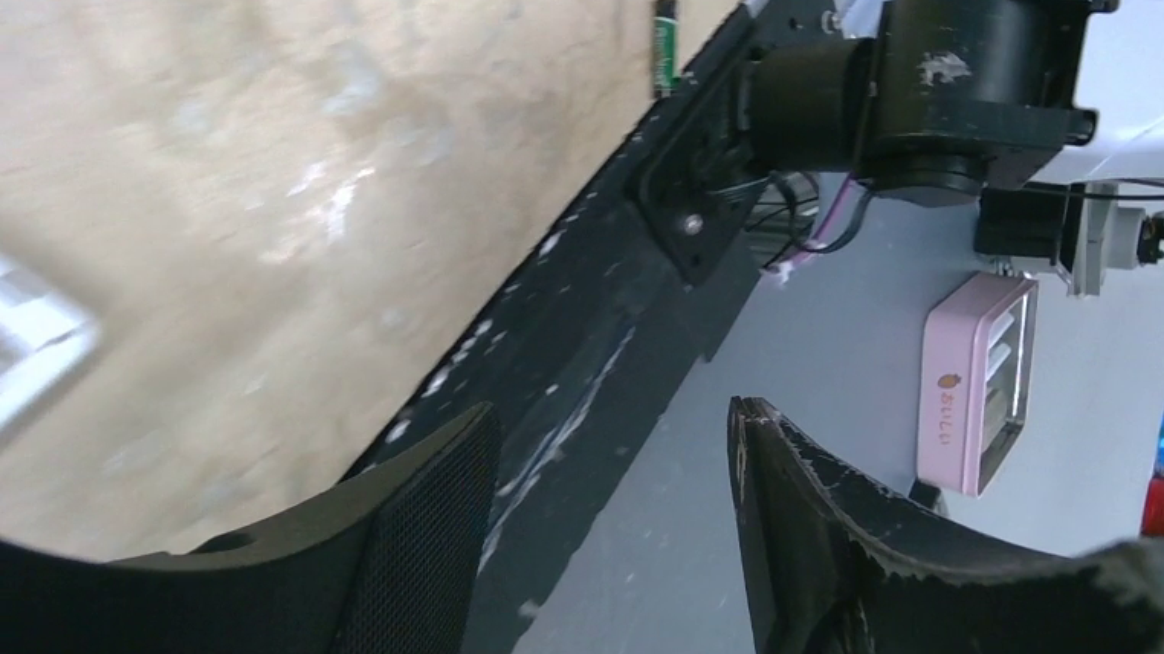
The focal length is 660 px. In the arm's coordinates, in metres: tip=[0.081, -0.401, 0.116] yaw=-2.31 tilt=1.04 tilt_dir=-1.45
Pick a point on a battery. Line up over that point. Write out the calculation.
Battery: at (668, 5)
Spot straight below the gripper: (388, 342)
Gap right in the image ~ 0.129 m
Gap up in the image ~ 0.136 m
Image right, in the arm's axes = (cos(yaw), sin(yaw)) = (cos(-2.31), sin(-2.31)) = (-0.674, -0.739)
Image up, in the arm's axes = (-sin(yaw), cos(yaw)) = (0.739, -0.674)
Move = gap right * image right + gap up * image up = 0.129 * (-0.674, -0.739) + 0.136 * (0.739, -0.674) = (0.014, -0.187) m
Target = tip + move = (0.081, -0.401) + (0.014, -0.187) = (0.095, -0.588) m
Distance to move = sqrt(0.014**2 + (-0.187)**2) = 0.188 m
Already lined up (within 0.02 m)? 0.188 >= 0.02, so no
